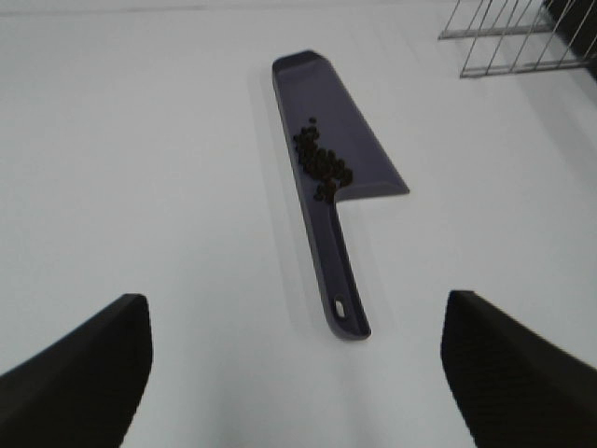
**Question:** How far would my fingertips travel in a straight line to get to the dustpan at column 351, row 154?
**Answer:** Close to 393 mm.

